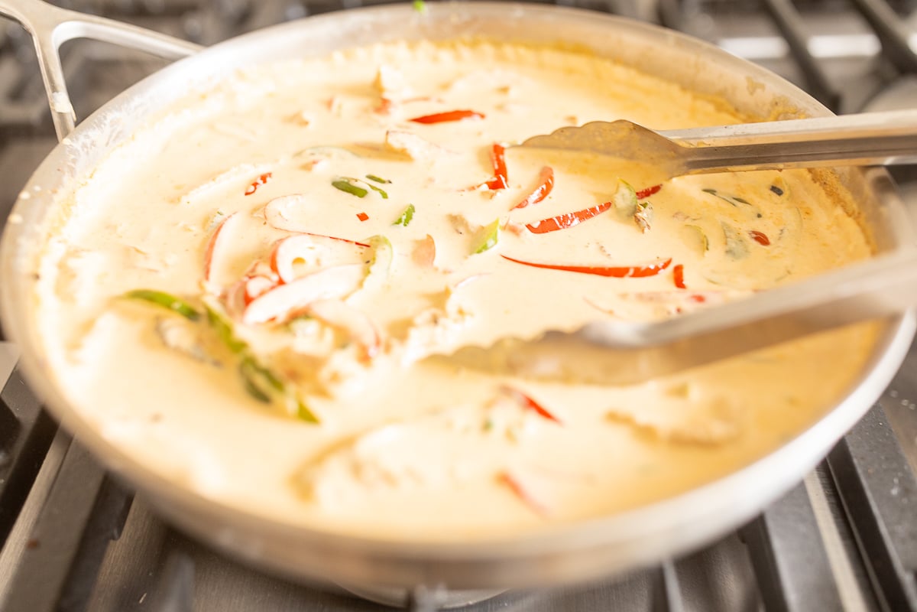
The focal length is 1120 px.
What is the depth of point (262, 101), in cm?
48.1
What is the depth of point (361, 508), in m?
0.31
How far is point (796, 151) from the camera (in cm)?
39.1
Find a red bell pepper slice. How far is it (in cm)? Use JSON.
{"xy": [600, 269], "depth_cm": 38.3}
